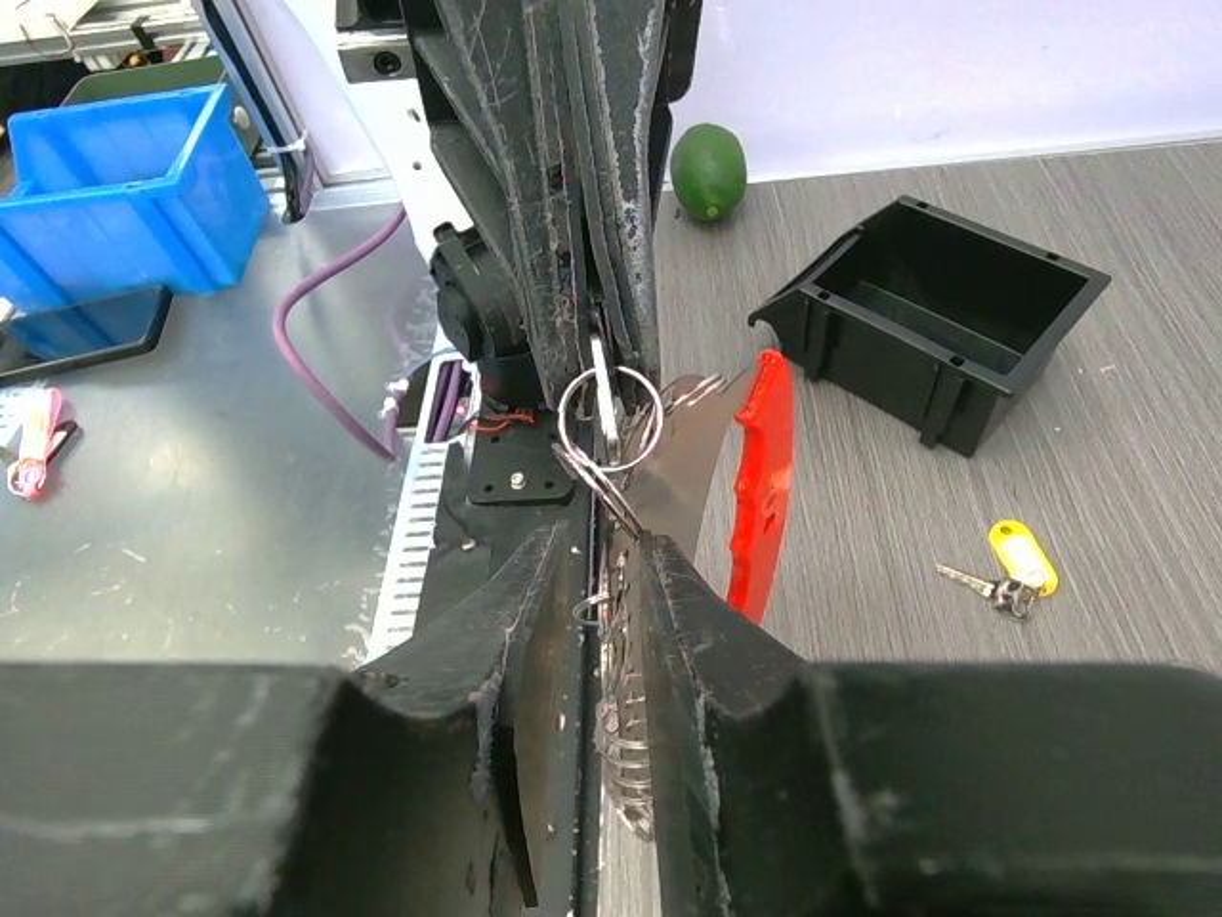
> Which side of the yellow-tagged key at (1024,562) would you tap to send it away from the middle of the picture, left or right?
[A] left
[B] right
A
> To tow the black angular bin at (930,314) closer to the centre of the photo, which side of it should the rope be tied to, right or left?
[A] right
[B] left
B
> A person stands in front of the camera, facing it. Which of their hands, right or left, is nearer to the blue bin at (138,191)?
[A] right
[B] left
A
